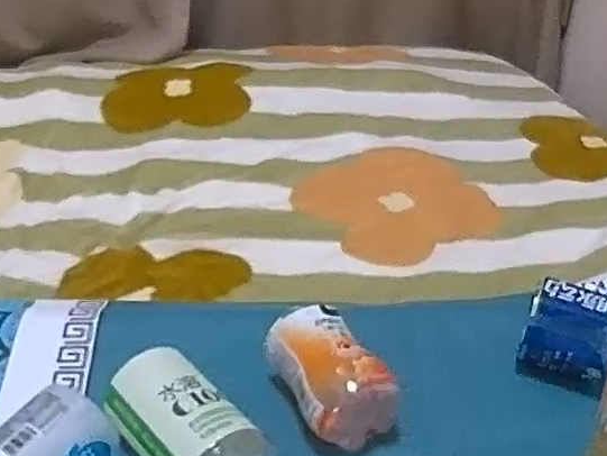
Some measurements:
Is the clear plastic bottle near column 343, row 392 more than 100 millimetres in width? No.
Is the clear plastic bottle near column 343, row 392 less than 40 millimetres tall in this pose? No.
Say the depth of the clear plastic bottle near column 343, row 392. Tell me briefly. Roughly 399 millimetres.
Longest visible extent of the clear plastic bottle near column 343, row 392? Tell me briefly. Approximately 96 millimetres.
